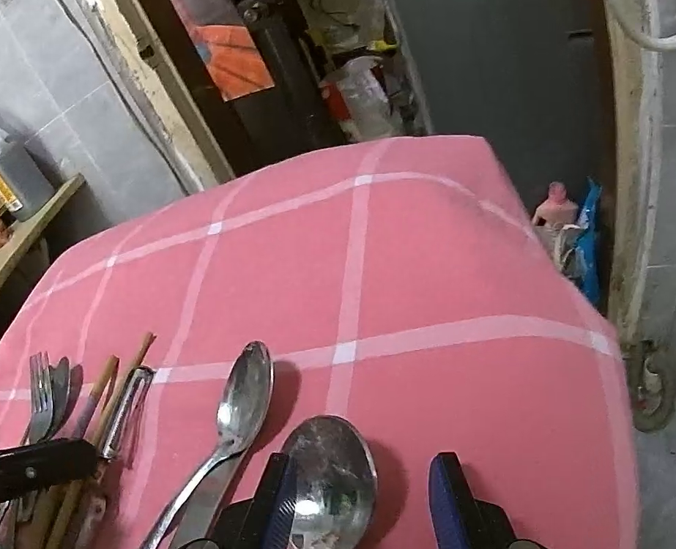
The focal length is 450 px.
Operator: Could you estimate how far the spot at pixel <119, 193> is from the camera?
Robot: approximately 77.0cm
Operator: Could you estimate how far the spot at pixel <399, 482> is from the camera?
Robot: approximately 12.3cm
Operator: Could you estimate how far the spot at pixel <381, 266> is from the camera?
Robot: approximately 19.2cm
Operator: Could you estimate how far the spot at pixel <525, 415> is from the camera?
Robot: approximately 12.3cm
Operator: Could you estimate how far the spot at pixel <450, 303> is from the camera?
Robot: approximately 16.5cm
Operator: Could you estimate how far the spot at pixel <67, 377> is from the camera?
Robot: approximately 24.5cm
